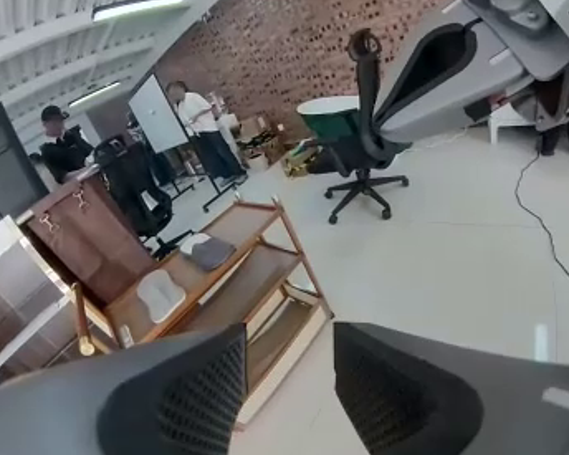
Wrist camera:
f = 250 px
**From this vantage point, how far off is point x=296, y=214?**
The depth is 2.04 meters.

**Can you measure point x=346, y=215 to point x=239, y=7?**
Estimated: 2.98 meters.

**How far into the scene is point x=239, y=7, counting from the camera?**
Its depth is about 2.48 meters.

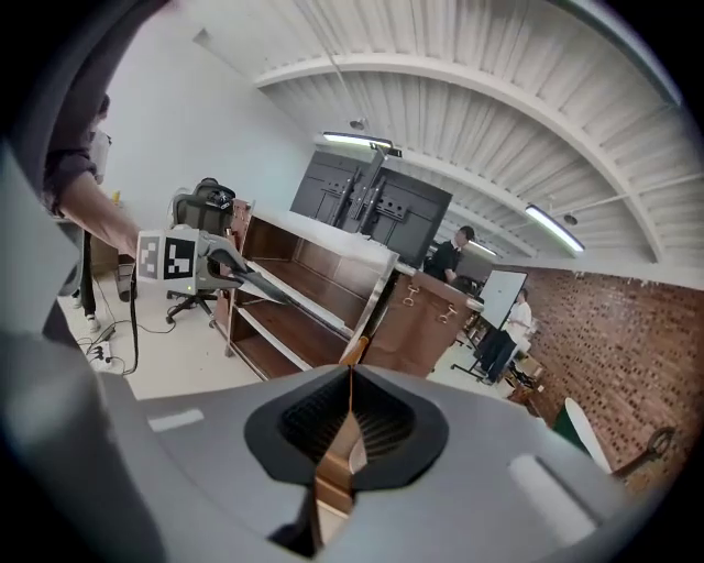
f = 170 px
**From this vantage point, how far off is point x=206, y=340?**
The depth is 0.99 meters.

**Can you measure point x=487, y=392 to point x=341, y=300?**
Estimated: 2.54 meters.

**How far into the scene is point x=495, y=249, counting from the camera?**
Its depth is about 3.85 meters.

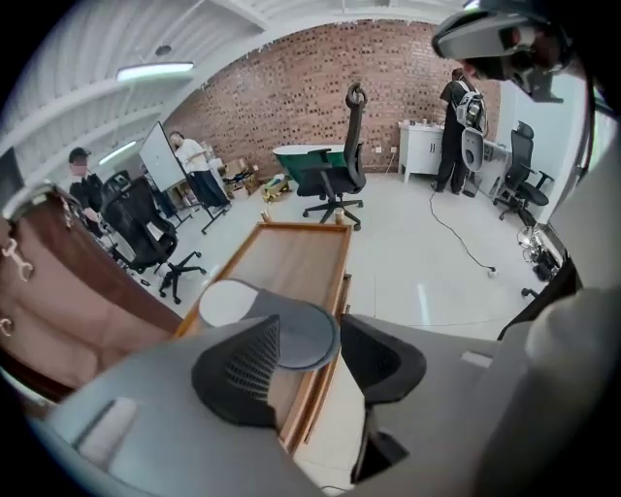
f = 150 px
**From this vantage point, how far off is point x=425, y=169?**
The depth is 1.60 meters.

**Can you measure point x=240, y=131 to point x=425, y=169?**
Estimated: 3.06 meters.

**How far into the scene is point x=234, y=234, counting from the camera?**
Its depth is about 1.70 meters.

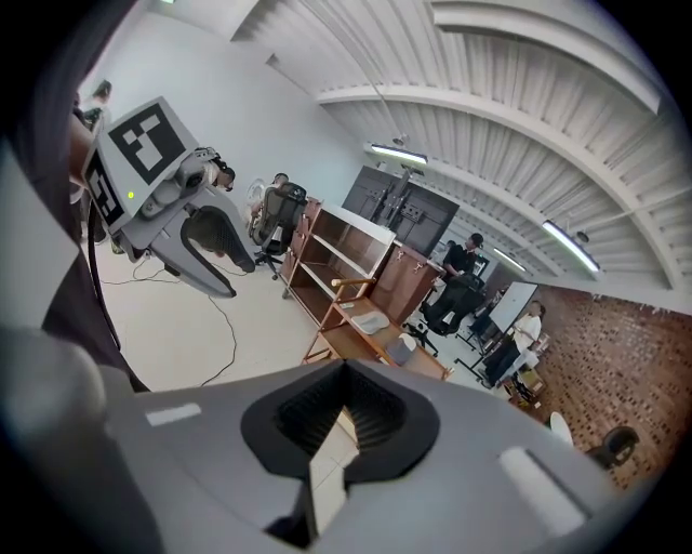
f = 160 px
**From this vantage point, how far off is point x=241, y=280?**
The depth is 1.58 meters.

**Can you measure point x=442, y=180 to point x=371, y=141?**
Estimated: 1.80 meters.

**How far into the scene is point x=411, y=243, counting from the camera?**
Its depth is about 1.52 meters.

